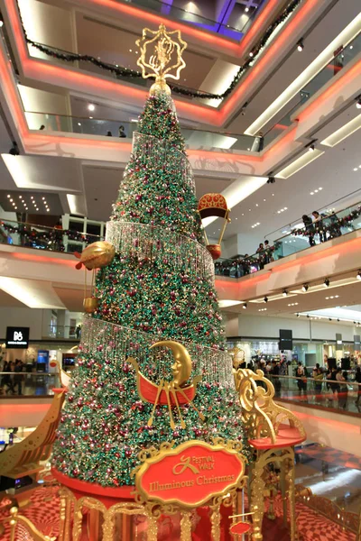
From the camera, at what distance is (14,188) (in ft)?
41.5

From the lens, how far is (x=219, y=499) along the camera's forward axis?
2.53m

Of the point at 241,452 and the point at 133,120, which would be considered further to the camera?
the point at 133,120

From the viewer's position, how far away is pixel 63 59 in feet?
39.7

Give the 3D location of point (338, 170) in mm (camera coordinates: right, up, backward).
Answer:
(5029, 3166, -12031)

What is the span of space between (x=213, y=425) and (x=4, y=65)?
28.7 ft

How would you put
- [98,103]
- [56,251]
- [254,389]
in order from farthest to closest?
[98,103] → [56,251] → [254,389]

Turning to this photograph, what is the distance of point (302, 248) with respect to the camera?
10734 millimetres

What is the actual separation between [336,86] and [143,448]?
363 inches

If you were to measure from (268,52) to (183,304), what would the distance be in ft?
37.6

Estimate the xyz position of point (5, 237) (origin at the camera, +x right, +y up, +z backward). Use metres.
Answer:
(-4.71, 0.89, -10.21)

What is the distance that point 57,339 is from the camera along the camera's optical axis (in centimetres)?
1752

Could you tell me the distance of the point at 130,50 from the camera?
13719 millimetres

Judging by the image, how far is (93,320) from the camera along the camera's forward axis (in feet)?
10.4

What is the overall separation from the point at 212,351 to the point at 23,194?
42.2 ft

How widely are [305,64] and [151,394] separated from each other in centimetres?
1242

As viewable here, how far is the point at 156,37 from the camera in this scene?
389cm

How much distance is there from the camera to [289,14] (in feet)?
34.2

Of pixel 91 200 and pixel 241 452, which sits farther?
pixel 91 200

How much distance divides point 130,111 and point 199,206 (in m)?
11.1

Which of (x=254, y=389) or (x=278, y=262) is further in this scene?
(x=278, y=262)

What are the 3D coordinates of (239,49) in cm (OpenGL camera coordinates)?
(208, 779, -1333)

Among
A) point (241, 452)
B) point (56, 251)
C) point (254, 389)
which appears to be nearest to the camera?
point (241, 452)
